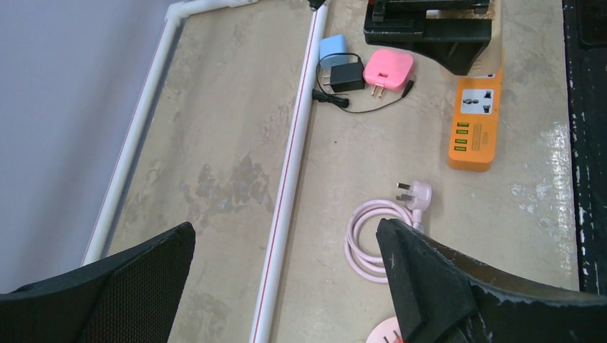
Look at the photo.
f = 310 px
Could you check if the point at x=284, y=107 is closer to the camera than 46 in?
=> yep
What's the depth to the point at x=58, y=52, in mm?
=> 531 mm
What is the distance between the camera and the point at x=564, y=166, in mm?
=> 342 mm
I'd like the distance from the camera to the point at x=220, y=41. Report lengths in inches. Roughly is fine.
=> 25 in
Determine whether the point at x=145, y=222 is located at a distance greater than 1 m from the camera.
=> nope
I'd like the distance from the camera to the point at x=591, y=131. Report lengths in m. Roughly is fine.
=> 0.34 m
